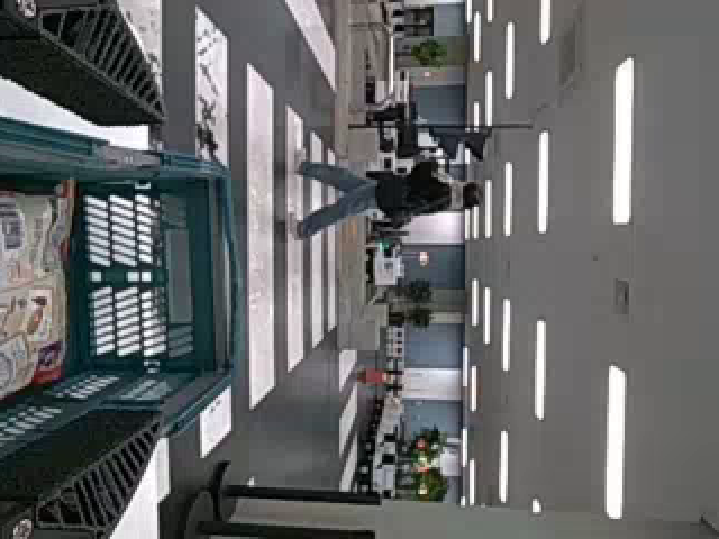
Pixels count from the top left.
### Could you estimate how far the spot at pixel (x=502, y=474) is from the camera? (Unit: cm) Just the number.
840.8

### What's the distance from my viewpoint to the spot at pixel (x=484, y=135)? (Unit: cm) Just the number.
624.4

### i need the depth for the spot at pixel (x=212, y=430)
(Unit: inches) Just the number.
101.9

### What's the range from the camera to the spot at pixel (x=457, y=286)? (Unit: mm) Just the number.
13549

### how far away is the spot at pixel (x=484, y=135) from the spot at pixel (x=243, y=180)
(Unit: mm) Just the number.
4135

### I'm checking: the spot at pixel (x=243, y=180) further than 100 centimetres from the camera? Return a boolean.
true

